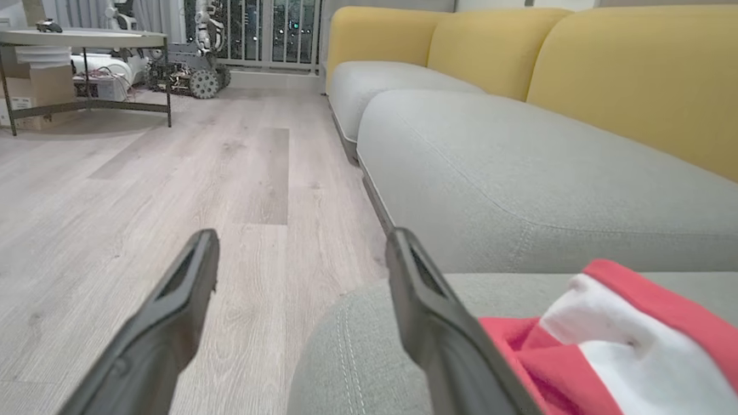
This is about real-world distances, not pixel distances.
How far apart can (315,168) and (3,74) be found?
1.438m

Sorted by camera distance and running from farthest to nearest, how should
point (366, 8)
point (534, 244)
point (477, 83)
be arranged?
point (366, 8) > point (477, 83) > point (534, 244)

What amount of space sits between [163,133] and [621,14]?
6.167 ft

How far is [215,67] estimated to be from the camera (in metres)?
2.967

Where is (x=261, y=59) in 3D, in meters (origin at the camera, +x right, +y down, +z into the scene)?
(-0.962, -1.325, 3.646)

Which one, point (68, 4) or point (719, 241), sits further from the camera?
point (68, 4)

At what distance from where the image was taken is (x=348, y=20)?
262.3 centimetres

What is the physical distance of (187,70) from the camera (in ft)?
9.356

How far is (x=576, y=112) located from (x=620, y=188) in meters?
0.769

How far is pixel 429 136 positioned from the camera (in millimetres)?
997

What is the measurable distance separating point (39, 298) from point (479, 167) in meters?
0.917

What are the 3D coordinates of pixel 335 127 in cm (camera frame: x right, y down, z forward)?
(-19.0, -44.7, 236.1)

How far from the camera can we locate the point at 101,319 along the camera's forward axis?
783 mm

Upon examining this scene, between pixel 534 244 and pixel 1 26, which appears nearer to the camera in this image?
pixel 534 244

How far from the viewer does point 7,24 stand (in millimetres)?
1744

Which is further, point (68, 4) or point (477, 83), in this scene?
point (68, 4)

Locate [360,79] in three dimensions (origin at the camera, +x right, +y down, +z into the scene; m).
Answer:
(-0.041, -0.565, 1.866)

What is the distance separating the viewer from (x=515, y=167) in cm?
77.7

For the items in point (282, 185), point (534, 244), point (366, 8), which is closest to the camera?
point (534, 244)

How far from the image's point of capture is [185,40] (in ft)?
10.654

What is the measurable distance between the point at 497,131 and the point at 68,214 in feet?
3.902

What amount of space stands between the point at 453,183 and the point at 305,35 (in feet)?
10.691

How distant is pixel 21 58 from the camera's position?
1.684 metres
